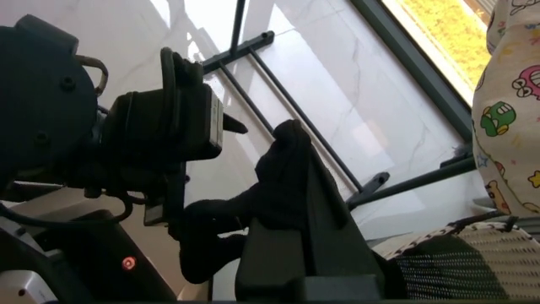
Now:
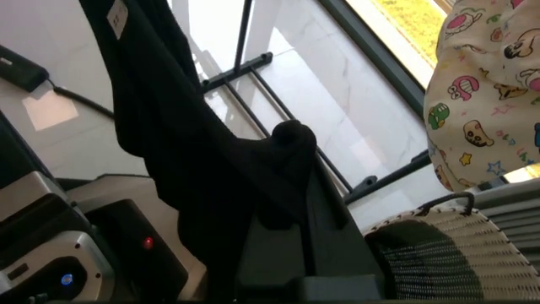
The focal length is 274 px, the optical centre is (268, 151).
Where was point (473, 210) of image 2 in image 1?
[514, 227]
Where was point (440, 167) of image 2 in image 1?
[493, 183]
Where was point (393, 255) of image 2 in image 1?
[406, 262]
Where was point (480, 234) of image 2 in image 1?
[517, 251]
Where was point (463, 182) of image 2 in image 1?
[530, 207]
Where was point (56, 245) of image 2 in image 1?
out of view
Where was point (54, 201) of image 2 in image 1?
out of view
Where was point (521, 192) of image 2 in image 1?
out of view
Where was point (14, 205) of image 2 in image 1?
out of view
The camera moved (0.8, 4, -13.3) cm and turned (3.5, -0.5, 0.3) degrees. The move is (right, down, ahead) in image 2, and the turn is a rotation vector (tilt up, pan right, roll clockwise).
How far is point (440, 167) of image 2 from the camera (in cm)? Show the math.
Match in image 1: (493, 183)
Lens distortion: small
With the camera's turn undone = (493, 183) rotated by (-3.5, 0.5, -0.3) degrees = (499, 199)
Disparity in x = 499 - 440 = 59 px
Pixels from centre = 499 - 268 = 231 px
Depth = (focal length × move right - pixels from centre × move ahead) / disparity = (274 × 0.8 - 231 × (-13.3)) / 59 = (219.2 - (-3072.3)) / 59 = 3291.5 / 59 = 55.8 cm
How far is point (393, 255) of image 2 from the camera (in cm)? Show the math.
Match in image 1: (406, 262)
Lens distortion: small
With the camera's turn undone = (406, 262) rotated by (-3.5, 0.5, -0.3) degrees = (413, 282)
Disparity in y = 282 - 255 = 27 px
Pixels from centre = 282 - 151 = 131 px
Depth = (focal length × move down - pixels from centre × move ahead) / disparity = (274 × 4 - 131 × (-13.3)) / 27 = (1096 - (-1742.3)) / 27 = 2838.3 / 27 = 105.1 cm
